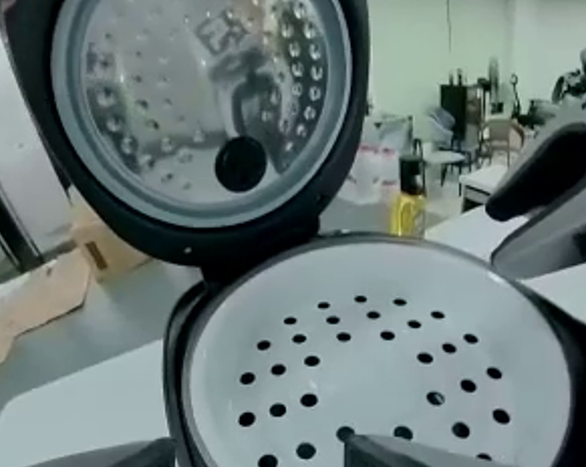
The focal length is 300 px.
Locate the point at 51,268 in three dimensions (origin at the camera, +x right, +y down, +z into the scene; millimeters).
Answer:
(-2327, 260, 2408)

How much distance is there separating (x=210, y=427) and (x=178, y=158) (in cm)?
18.8

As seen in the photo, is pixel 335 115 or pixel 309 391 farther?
pixel 335 115

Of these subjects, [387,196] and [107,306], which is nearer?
[107,306]

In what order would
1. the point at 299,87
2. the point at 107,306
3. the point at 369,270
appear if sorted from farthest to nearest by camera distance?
1. the point at 107,306
2. the point at 299,87
3. the point at 369,270

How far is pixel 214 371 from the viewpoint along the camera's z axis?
17.8 cm

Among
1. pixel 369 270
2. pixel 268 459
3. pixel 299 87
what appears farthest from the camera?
pixel 299 87

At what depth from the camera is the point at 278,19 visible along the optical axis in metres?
0.219

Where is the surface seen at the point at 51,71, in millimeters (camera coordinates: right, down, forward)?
(-136, -102, 141)

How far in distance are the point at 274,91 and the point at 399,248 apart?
158mm

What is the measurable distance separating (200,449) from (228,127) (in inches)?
8.76

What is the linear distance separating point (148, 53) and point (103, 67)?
0.030 metres

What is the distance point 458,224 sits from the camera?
66.0cm

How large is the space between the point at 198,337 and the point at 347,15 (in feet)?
0.930

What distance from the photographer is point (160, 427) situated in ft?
1.011

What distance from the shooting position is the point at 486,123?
3.770 meters

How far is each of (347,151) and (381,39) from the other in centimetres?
376.9

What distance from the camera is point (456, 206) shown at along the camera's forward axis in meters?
2.855

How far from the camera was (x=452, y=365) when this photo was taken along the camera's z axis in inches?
5.90

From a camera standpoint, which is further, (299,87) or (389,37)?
(389,37)

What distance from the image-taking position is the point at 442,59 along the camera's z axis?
376.5 centimetres

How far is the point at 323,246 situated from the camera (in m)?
0.269

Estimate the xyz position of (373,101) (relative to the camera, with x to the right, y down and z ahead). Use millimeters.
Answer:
(931, -1533, 3461)
